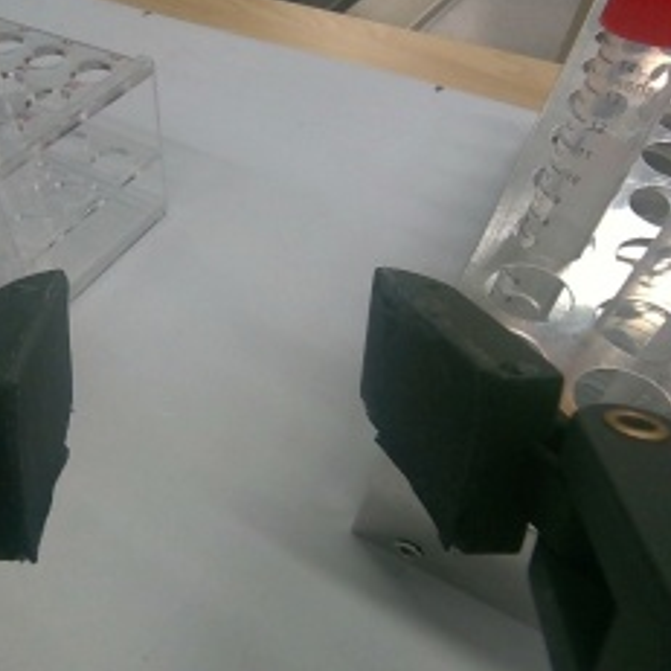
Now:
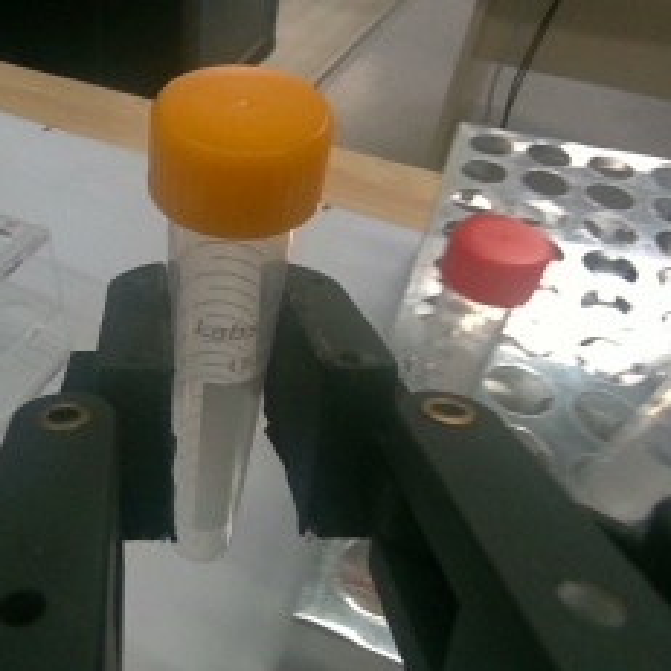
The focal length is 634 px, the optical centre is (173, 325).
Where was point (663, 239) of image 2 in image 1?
out of view
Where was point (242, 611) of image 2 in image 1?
[332, 448]
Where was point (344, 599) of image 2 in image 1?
hidden
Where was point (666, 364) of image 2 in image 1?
out of view
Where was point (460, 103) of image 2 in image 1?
hidden
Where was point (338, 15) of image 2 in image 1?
out of view
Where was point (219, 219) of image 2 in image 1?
moved
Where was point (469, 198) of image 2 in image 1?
hidden
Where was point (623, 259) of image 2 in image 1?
out of view
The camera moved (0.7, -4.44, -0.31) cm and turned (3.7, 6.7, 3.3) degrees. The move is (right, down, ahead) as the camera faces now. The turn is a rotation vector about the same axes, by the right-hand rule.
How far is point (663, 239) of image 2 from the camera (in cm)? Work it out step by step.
In image 1: out of view, so can't triangulate
Estimated depth ≈ 22.8 cm
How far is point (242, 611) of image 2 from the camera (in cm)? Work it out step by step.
In image 1: (332, 448)
Lens distortion: small
Without the rotation = (332, 448) rotated by (-3.7, -6.7, -3.3) degrees = (265, 481)
Shift in y = 481 − 611 = -130 px
Pixels from centre = 481 − 325 = 156 px
Depth = (focal length × move down − pixels from centre × move ahead) ÷ shift = (634 × (-4.44) − 156 × (-0.31)) ÷ (-130) = (-2814.96 − (-48.36)) ÷ (-130) = -2766.6 ÷ (-130) = 21.3 cm
